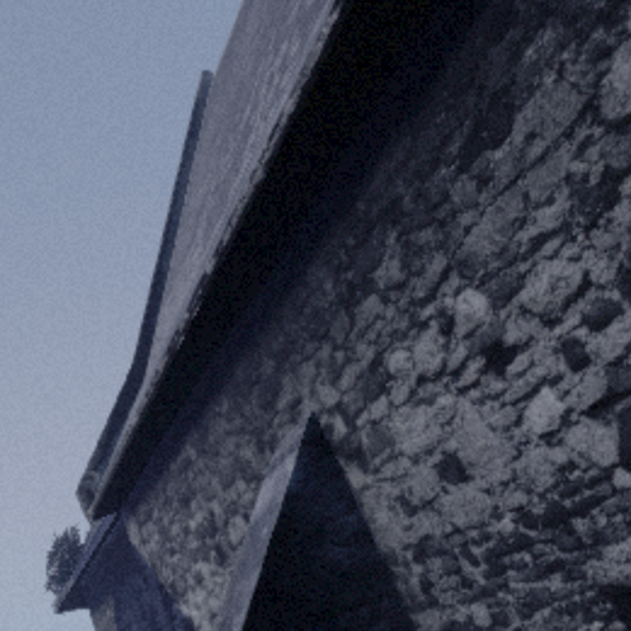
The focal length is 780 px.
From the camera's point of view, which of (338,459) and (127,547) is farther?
(127,547)

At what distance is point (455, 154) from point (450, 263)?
500 millimetres

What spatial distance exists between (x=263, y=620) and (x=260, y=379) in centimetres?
181

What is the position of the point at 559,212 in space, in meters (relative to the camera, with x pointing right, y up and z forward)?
(0.93, 0.40, 3.25)

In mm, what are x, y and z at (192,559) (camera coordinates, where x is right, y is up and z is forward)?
(-1191, -2315, 7192)

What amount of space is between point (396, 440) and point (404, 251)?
3.44 ft

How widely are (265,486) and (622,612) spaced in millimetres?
2438

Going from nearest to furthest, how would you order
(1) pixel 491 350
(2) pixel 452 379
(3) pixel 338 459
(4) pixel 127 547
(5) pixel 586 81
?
(5) pixel 586 81, (1) pixel 491 350, (2) pixel 452 379, (3) pixel 338 459, (4) pixel 127 547

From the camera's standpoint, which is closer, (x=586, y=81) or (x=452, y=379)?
(x=586, y=81)

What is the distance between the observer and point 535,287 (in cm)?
341

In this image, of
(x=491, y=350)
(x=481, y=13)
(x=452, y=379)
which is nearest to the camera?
(x=481, y=13)

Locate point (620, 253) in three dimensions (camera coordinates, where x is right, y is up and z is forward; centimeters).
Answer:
(109, 22, 307)

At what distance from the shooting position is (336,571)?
176 inches

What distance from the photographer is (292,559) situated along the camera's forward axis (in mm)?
4388

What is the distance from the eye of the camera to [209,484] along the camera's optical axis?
258 inches

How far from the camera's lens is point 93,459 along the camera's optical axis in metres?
9.01

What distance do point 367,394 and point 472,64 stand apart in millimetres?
1855

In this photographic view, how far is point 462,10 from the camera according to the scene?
3.48 m

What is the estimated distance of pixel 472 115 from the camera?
3.53 m

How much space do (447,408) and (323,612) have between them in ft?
4.49

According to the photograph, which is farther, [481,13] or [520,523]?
[520,523]

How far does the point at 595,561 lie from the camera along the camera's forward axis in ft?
11.1

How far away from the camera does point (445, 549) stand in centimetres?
415
